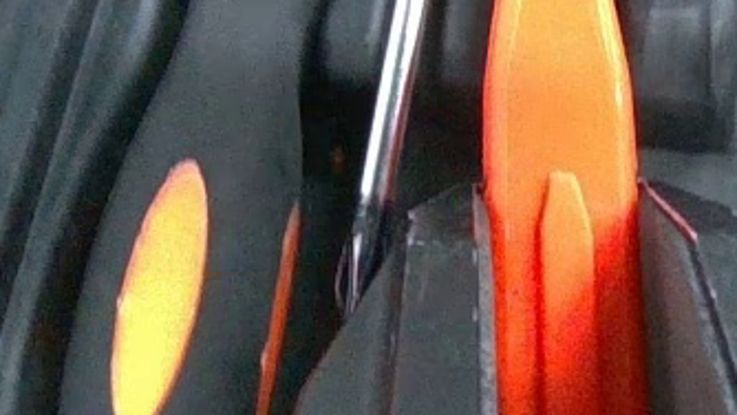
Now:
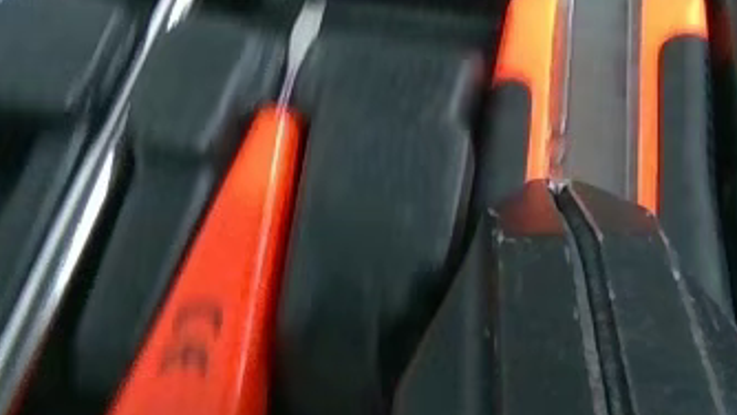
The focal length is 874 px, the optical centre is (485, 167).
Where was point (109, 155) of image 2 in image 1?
out of view
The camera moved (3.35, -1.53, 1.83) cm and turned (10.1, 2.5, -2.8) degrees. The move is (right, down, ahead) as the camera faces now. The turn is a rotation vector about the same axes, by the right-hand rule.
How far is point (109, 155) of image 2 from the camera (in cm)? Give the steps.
In image 1: out of view, so can't triangulate
Depth ≈ 10.2 cm
